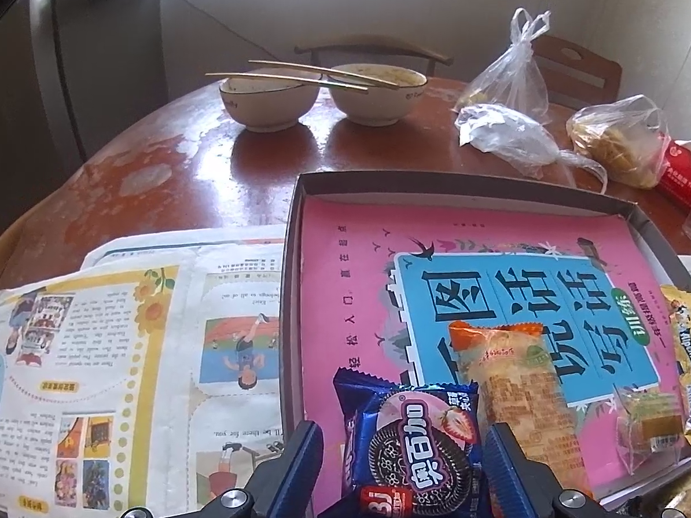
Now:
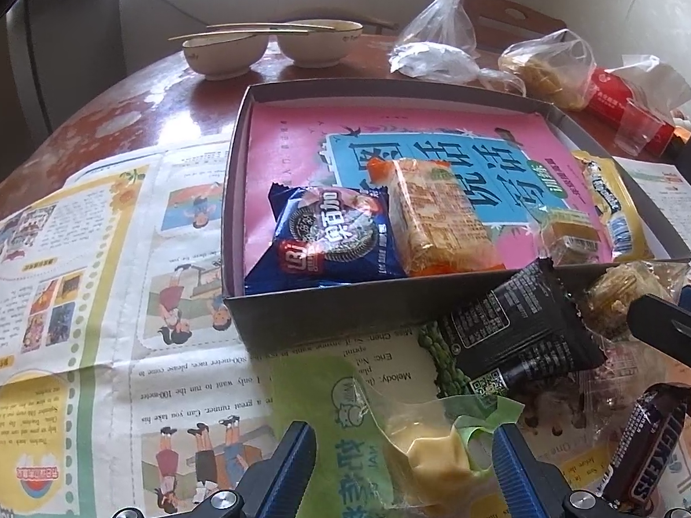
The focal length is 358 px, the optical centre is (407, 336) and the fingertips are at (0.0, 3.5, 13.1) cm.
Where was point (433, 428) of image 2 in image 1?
out of view
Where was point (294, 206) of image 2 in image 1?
[371, 426]
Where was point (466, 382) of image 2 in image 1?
out of view
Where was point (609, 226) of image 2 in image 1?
[689, 391]
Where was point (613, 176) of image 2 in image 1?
out of view
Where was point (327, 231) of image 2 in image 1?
[414, 470]
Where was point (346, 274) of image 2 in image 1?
out of view
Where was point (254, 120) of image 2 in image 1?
[306, 226]
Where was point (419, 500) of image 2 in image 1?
out of view
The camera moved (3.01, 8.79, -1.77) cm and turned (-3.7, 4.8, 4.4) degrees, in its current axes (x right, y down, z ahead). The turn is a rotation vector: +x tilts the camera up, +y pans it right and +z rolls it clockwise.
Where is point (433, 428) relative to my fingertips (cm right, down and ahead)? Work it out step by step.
Match in image 1: out of view, so can't triangulate
Depth ≈ 13.2 cm
Right of the camera = (x − centre x) × depth / focal length = (433 − 407) × 13.2 / 358 = 1.0 cm
Down from the camera = (y − centre y) × depth / focal length = (428 − 336) × 13.2 / 358 = 3.4 cm
From the fingertips = (right, down, depth) − fingertips = (1.0, 3.4, 13.2) − (0.0, 3.5, 13.1) = (1.0, -0.1, 0.1) cm
Between the fingers? yes
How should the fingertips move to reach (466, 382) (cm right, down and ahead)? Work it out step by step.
Match in image 1: out of view, so can't triangulate
Depth ≈ 14.2 cm
Right of the camera = (x − centre x) × depth / focal length = (466 − 407) × 14.2 / 358 = 2.3 cm
Down from the camera = (y − centre y) × depth / focal length = (382 − 336) × 14.2 / 358 = 1.8 cm
From the fingertips = (right, down, depth) − fingertips = (2.3, 1.8, 14.2) − (0.0, 3.5, 13.1) = (2.3, -1.7, 1.1) cm
Between the fingers? no
